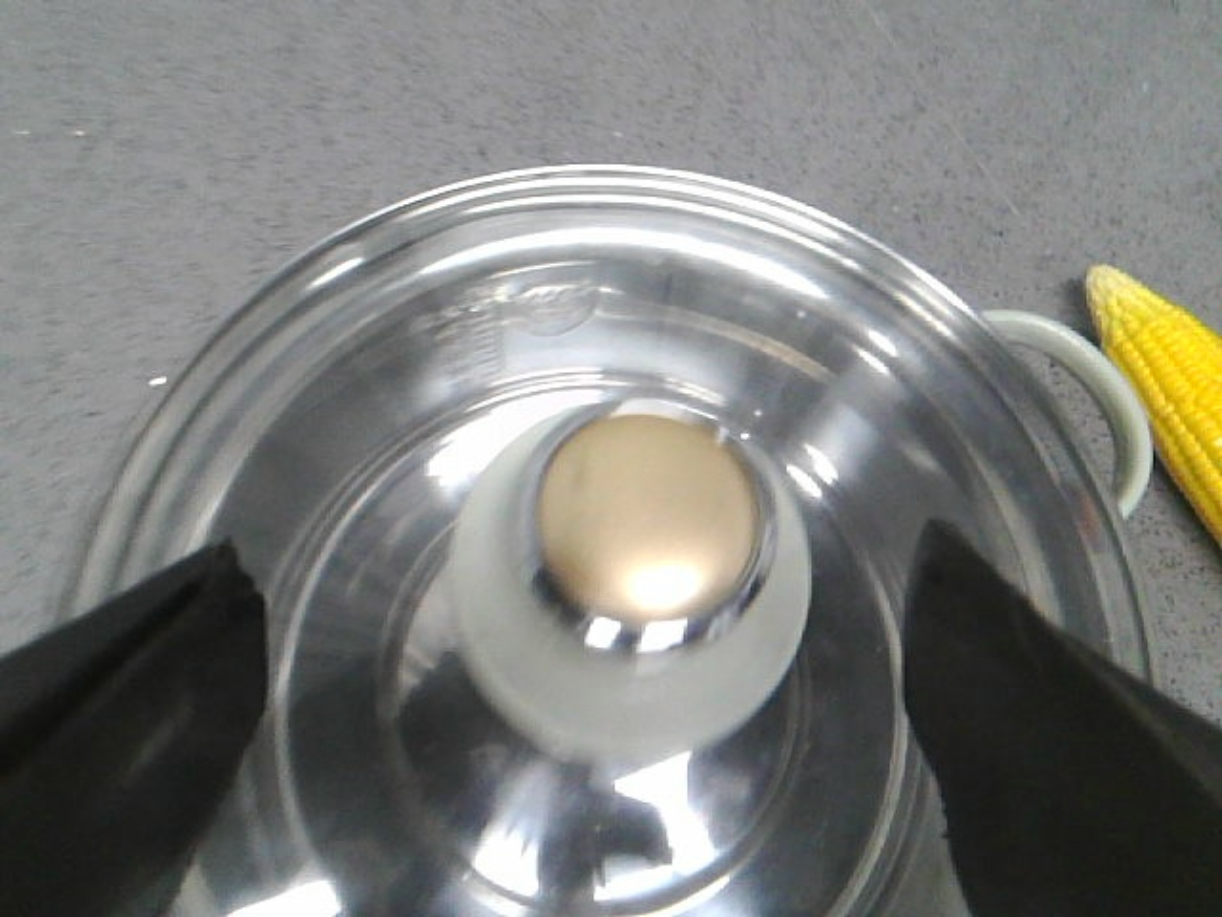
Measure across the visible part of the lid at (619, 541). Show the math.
Actual size ≈ 23.3 cm
Edges: (90, 541), (1121, 541)
Apparent size = 1121 − 90 = 1031 px
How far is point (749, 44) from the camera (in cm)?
48.1
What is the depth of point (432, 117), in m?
0.45
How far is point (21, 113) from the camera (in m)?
0.43
